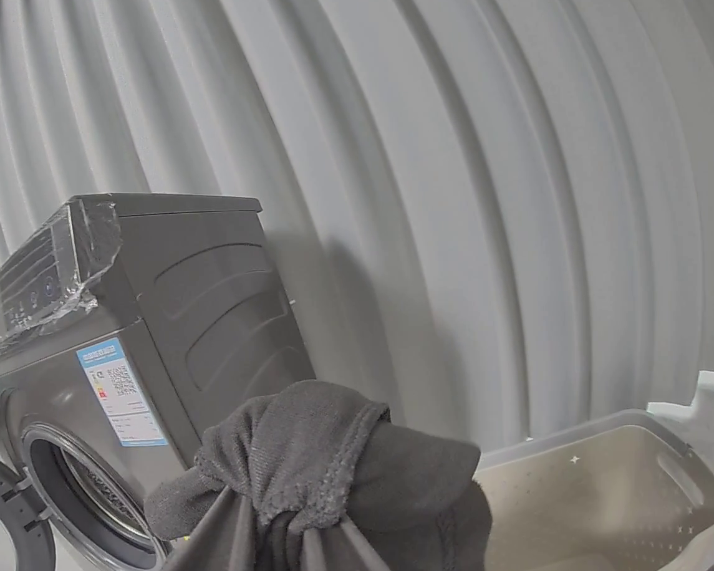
Quick one: depth of point 95,283?
Answer: Looks like 20.7cm.
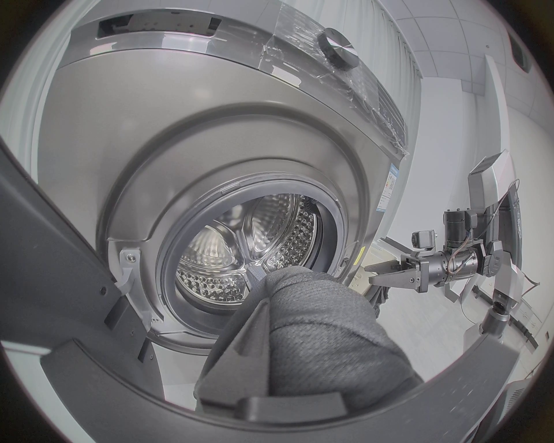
Quick one: depth of point 148,198?
Answer: Looks like 11.4cm.
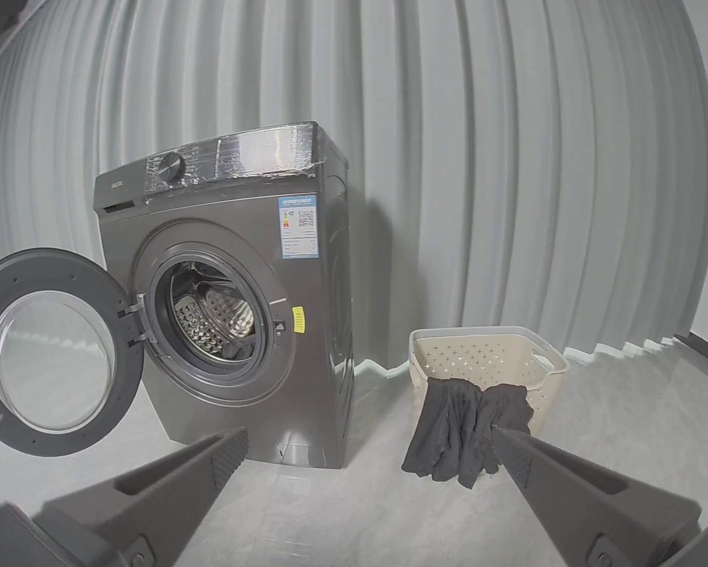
Quick one: depth of point 446,65?
Answer: Looks like 79.6cm.
